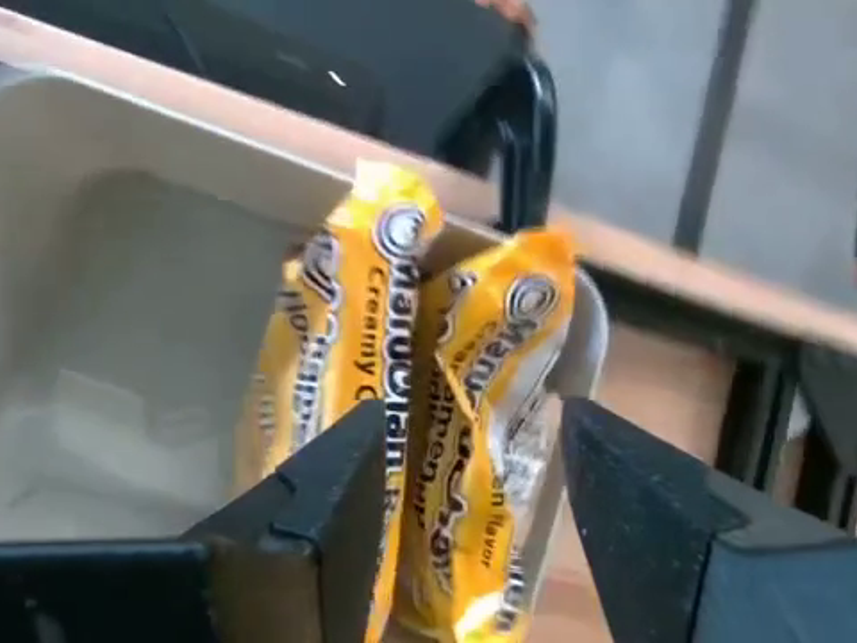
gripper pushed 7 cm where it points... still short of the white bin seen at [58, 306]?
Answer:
yes
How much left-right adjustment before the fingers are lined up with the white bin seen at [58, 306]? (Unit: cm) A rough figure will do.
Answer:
left: 16 cm
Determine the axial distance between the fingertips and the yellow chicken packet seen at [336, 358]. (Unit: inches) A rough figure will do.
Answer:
about 2 in
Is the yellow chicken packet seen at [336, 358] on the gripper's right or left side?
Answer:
left
